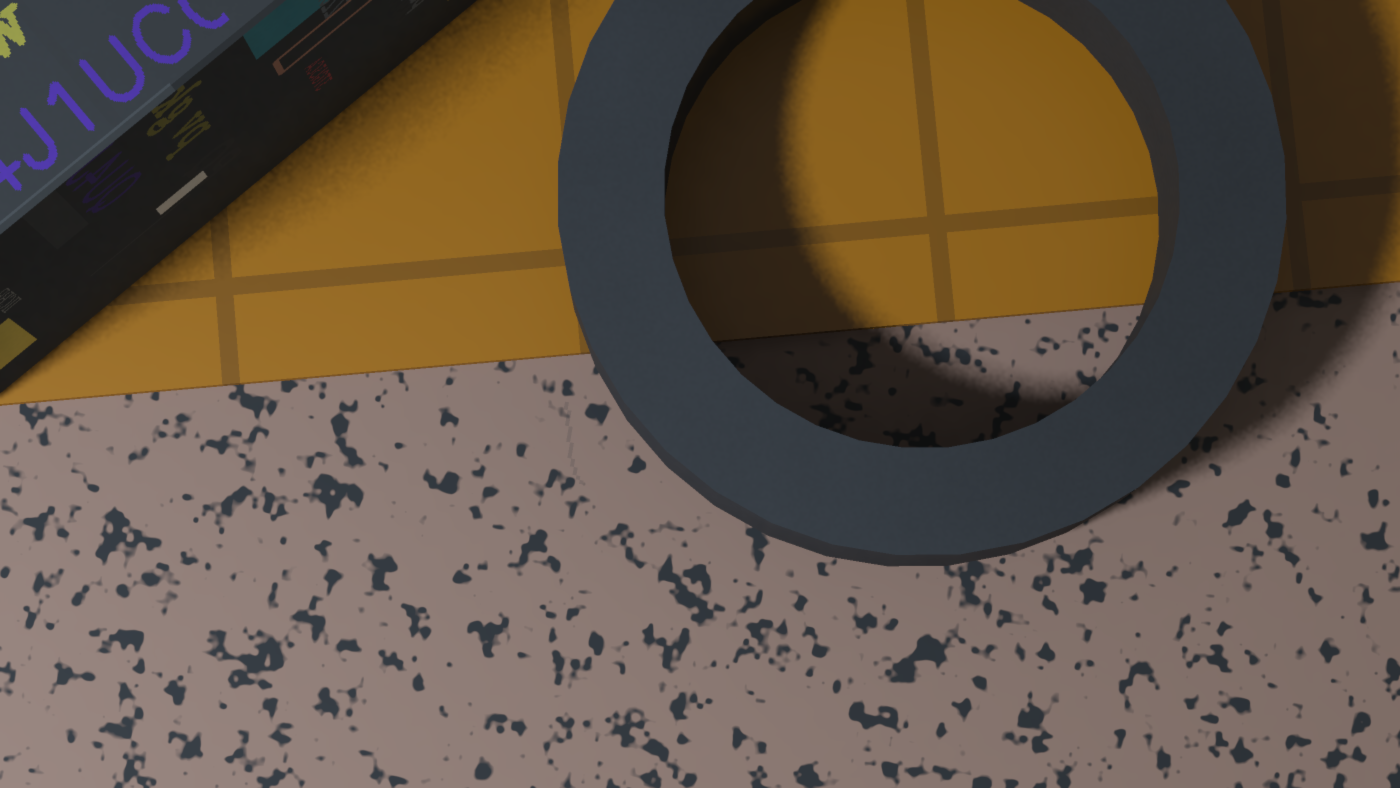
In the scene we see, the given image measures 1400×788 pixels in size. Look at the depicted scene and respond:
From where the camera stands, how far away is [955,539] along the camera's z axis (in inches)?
21.07

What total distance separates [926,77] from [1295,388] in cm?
7.4

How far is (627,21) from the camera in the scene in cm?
54.4

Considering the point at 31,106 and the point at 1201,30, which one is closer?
the point at 31,106

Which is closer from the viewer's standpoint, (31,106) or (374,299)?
(31,106)

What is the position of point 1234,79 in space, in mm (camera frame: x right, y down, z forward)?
(79, -46, 543)

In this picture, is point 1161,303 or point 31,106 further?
point 1161,303

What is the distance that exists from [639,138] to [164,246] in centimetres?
7.5

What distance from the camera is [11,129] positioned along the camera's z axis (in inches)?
19.10

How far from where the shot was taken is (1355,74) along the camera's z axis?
0.568m

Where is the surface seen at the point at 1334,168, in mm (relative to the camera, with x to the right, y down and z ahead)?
(98, -35, 566)

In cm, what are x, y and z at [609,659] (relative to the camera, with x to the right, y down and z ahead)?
(-1.4, 4.0, 55.9)

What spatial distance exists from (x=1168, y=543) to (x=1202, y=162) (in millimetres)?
60

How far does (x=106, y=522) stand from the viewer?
0.561m

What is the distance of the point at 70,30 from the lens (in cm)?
48.7

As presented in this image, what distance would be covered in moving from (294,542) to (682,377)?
68mm

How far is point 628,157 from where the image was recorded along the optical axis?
0.541 m

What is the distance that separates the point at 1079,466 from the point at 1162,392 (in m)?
0.016

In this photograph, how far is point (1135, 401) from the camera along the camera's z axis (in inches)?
21.16

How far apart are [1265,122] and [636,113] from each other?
93 millimetres

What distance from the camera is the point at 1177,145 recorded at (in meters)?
0.542
